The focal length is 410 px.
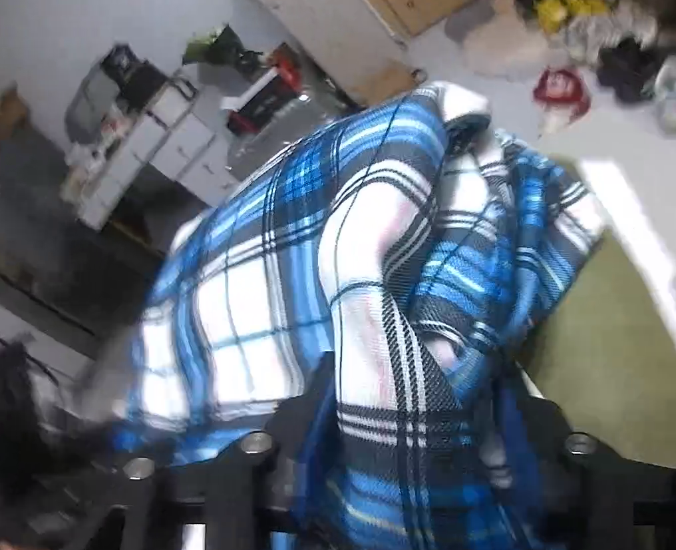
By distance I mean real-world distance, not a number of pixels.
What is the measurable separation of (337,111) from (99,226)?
1349mm

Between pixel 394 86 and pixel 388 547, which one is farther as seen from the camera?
pixel 394 86

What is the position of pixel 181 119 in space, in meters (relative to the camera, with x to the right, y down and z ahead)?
(-0.683, -0.624, 1.545)

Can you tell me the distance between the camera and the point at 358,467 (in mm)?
91

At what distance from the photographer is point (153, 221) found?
2.047 metres

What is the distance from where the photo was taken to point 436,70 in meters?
1.431

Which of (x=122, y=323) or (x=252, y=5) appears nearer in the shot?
(x=252, y=5)

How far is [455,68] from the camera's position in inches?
52.75

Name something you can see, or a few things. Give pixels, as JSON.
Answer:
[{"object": "plaid cloth", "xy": [344, 272]}, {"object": "olive mat", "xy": [610, 352]}]

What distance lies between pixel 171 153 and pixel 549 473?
1.836m

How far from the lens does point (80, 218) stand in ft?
5.879

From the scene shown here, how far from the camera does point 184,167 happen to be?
1.693 m

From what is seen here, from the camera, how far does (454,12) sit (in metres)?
1.598

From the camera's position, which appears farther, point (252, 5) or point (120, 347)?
point (120, 347)

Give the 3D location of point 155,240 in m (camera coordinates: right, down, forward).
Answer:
(-1.007, -0.169, 2.078)

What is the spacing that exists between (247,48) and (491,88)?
1.207 metres

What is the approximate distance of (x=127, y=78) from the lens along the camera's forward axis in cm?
140.4

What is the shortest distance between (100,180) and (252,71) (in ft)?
2.840
